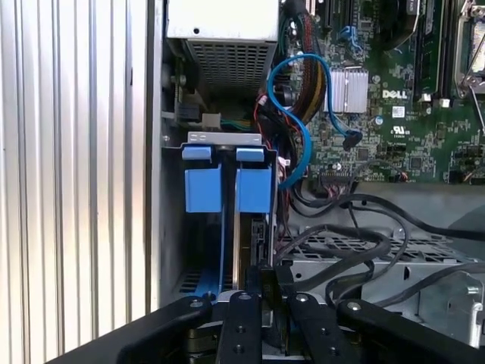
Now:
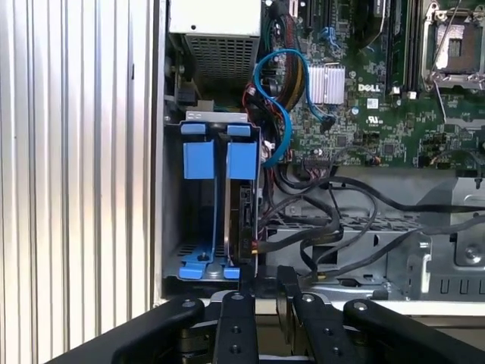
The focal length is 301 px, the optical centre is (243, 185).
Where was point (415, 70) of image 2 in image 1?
[448, 73]
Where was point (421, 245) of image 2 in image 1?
[470, 290]
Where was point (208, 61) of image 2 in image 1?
[214, 69]
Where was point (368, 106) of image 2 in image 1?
[393, 115]
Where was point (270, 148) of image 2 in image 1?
[284, 165]
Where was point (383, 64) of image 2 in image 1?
[411, 67]
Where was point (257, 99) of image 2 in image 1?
[269, 110]
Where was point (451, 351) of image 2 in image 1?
on the gripper
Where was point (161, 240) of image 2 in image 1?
[159, 285]
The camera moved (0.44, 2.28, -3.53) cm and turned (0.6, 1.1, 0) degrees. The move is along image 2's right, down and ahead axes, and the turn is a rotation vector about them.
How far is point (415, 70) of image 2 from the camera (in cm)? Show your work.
Match in image 1: (448, 73)
Lens distortion: small
Without the rotation = (448, 73) rotated by (-0.6, -1.1, 0) degrees = (439, 78)
Shift in x = 439 - 415 = 24 px
Pixels from centre = 439 - 243 = 196 px
Depth = (focal length × move right - pixels from centre × move ahead) / shift = (301 × 0.44 - 196 × (-3.53)) / 24 = (132.44 - (-691.88)) / 24 = 824.32 / 24 = 34.3 cm
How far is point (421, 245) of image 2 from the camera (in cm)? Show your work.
Match in image 1: (470, 290)
Lens distortion: small
Without the rotation = (470, 290) rotated by (-0.6, -1.1, 0) degrees = (462, 292)
Shift in y = 292 - 245 = 47 px
Pixels from centre = 292 - 185 = 107 px
Depth = (focal length × move down - pixels from centre × move ahead) / shift = (301 × 2.28 - 107 × (-3.53)) / 47 = (686.28 - (-377.71)) / 47 = 1063.99 / 47 = 22.6 cm
